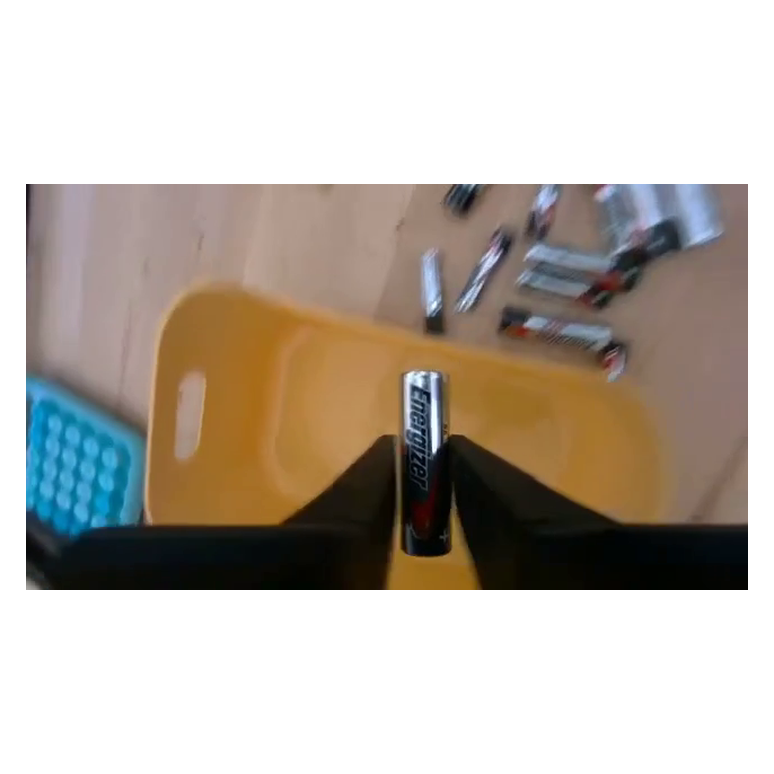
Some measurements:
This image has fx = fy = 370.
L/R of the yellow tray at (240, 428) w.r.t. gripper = left
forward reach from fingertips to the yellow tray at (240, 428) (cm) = 11.4
